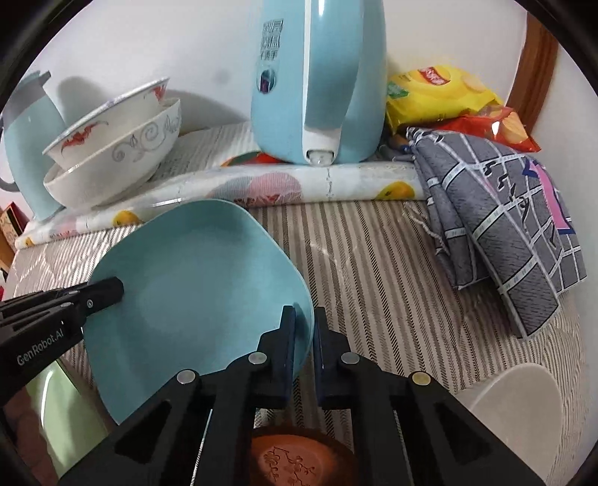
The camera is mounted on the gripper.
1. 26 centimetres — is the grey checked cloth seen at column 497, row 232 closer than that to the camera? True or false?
true
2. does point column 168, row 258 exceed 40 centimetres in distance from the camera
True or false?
false
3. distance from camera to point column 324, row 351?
Roughly 8.3 centimetres.
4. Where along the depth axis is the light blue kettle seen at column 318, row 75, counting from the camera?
Its depth is about 10.0 centimetres.
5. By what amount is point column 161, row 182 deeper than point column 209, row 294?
Point column 161, row 182 is farther by 4.7 centimetres.
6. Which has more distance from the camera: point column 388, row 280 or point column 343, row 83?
point column 388, row 280
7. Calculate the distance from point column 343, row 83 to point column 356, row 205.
Estimated: 10.6 centimetres.
